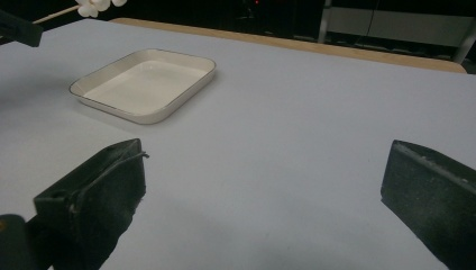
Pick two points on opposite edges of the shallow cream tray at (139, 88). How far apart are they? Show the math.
True size ≈ 15.7 cm
Opposite edges: (100, 109), (205, 58)
Size in pixels = √((205 − 100)² + (109 − 58)²) = 117 px
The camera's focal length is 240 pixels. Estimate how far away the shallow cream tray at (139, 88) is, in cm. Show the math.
Distance from the camera = focal length × true size ÷ size in pixels = 240 × 15.7 ÷ 117 = 32.2 cm
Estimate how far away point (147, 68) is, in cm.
37.8
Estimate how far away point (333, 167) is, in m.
0.21
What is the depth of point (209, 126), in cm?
26.3
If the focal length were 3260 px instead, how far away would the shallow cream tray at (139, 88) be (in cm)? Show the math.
Distance from the camera = focal length × true size ÷ size in pixels = 3260 × 15.7 ÷ 117 = 437.5 cm
